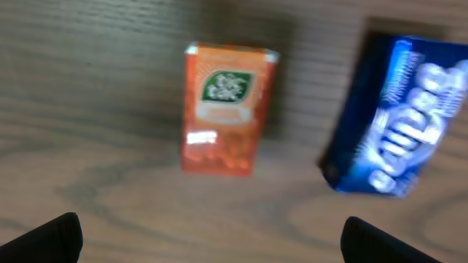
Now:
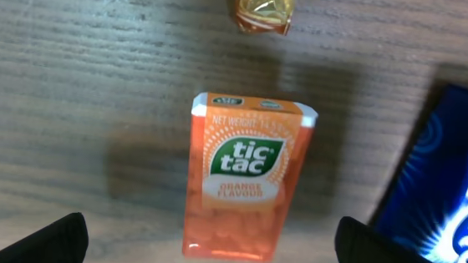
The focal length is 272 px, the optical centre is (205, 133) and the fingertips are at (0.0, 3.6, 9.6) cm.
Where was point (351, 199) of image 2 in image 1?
[310, 128]
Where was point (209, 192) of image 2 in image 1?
[200, 114]
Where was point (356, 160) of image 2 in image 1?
[312, 96]
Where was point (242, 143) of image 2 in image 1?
[223, 75]
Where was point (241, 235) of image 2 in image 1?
[224, 149]
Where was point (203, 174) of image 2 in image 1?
[194, 100]
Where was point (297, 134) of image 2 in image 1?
[264, 68]
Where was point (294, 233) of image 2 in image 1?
[267, 156]
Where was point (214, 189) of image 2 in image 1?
[204, 112]
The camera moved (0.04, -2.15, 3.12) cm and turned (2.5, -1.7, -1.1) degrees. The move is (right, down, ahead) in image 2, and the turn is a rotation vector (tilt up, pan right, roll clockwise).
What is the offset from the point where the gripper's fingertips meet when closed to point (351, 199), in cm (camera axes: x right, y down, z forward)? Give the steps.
In image 1: (310, 128)
Lens distortion: small
Without the rotation = (310, 128) rotated by (-2.5, 1.7, 1.1) degrees = (319, 142)
Parallax in y = 142 − 199 = -57 px
Pixels from centre = 142 − 133 = 9 px
Depth = (focal length × move down − pixels from centre × move ahead) / parallax = (272 × (-2.15) − 9 × 3.12) / (-57) = (-584.8 − 28.08) / (-57) = -612.88 / (-57) = 10.8 cm
Right of the camera = (x − centre x) × depth / focal length = (351 − 205) × 10.8 / 272 = 5.8 cm
Down from the camera = (y − centre y) × depth / focal length = (199 − 133) × 10.8 / 272 = 2.6 cm
Offset = (right, down, depth) − fingertips = (5.8, 2.6, 10.8) − (0.0, 3.6, 9.6) = (5.8, -1.0, 1.2) cm
Between the fingers? no
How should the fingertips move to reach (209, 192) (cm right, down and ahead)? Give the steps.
In image 1: (200, 114)
Lens distortion: small
Without the rotation = (200, 114) rotated by (-2.5, 1.7, 1.1) degrees = (208, 126)
Parallax in y = 126 − 192 = -66 px
Pixels from centre = 126 − 133 = -7 px
Depth = (focal length × move down − pixels from centre × move ahead) / parallax = (272 × (-2.15) − (-7) × 3.12) / (-66) = (-584.8 − (-21.84)) / (-66) = -562.96 / (-66) = 8.5 cm
Right of the camera = (x − centre x) × depth / focal length = (209 − 205) × 8.5 / 272 = 0.1 cm
Down from the camera = (y − centre y) × depth / focal length = (192 − 133) × 8.5 / 272 = 1.8 cm
Offset = (right, down, depth) − fingertips = (0.1, 1.8, 8.5) − (0.0, 3.6, 9.6) = (0.1, -1.8, -1.1) cm
Between the fingers? no
